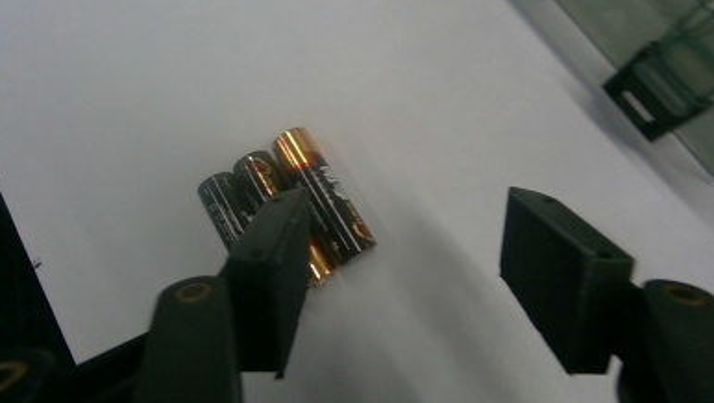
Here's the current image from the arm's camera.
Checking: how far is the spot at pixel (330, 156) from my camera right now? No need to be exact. 15 cm
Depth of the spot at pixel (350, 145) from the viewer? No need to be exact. 15 cm
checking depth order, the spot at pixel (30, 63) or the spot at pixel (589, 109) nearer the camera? the spot at pixel (589, 109)
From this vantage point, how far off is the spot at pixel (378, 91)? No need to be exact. 15 cm
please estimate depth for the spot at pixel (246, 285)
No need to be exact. 7 cm
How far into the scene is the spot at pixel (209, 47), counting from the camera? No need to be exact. 16 cm
